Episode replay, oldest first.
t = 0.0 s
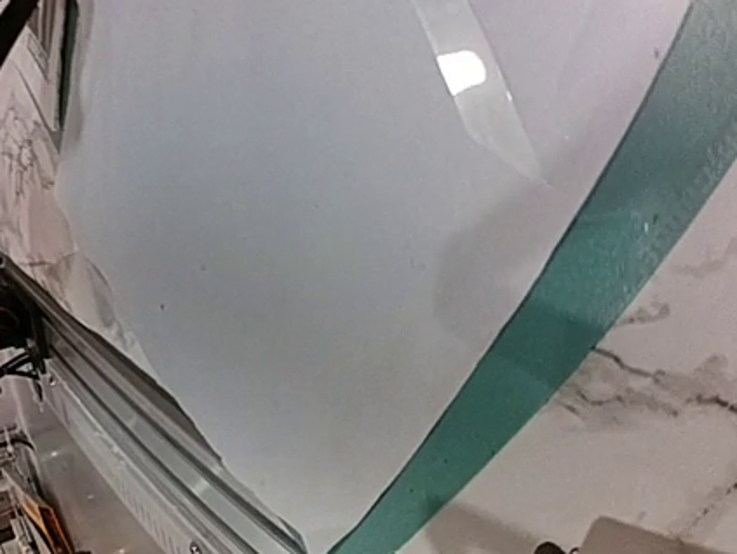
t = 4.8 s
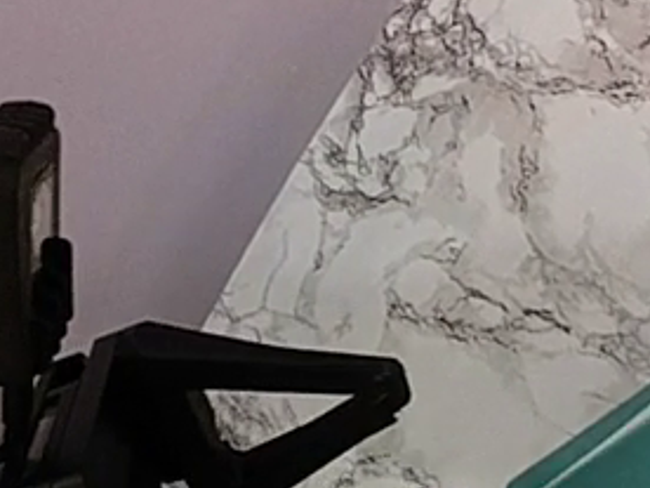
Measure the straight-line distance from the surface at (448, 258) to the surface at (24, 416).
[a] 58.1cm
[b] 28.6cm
b
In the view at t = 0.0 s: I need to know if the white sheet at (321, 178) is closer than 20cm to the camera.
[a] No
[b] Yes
b
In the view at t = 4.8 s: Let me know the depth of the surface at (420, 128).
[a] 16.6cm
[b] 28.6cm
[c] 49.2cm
c
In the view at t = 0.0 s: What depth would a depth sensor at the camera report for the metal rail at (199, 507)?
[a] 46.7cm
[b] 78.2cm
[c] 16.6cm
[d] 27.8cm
d
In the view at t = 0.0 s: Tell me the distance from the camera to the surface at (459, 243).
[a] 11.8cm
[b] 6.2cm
a
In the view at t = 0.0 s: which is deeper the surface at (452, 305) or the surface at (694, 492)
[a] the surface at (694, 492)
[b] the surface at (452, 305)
b
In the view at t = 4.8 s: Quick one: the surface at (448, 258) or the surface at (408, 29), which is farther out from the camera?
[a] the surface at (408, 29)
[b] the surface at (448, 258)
a
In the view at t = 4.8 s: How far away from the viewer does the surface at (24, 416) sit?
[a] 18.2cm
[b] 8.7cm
a
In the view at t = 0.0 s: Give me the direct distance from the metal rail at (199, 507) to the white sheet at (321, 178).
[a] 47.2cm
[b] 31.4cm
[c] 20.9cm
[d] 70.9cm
c
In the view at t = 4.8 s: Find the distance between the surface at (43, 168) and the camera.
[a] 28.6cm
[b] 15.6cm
b
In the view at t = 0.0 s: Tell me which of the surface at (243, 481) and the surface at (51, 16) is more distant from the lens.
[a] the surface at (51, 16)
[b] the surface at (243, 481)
a
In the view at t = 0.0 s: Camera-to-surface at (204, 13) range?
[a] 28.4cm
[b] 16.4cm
b
